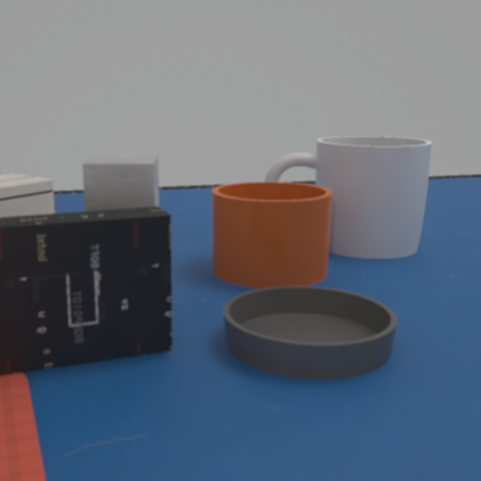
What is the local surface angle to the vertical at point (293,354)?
5 degrees.
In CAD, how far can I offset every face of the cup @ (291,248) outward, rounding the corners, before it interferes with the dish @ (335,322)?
4.5 cm.
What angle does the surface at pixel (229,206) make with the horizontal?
89 degrees.
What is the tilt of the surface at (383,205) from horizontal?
88 degrees.
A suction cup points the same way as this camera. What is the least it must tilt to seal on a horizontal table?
76 degrees.
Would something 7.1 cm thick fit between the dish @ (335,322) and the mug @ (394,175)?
Yes.
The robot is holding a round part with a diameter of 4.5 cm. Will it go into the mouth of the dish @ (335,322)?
Yes.
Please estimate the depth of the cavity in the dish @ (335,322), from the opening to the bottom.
1.4 cm.
